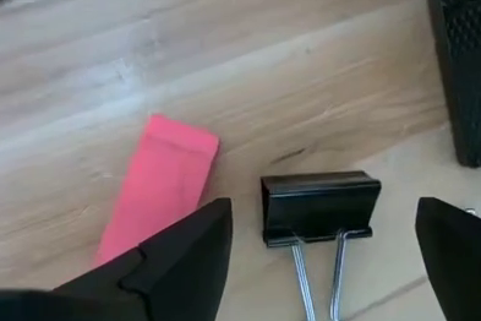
Describe the move, relative to the hand, that would put the fingertips at the black binder clip at 320,208. Use meters. Return JSON. Use signs: + is left and down and forward.
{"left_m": 0.002, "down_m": -0.001, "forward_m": 0.003}
In a straight line, how far is the pink eraser at 160,184 from the fingertips? Use meters. Return JSON.
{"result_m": 0.048}
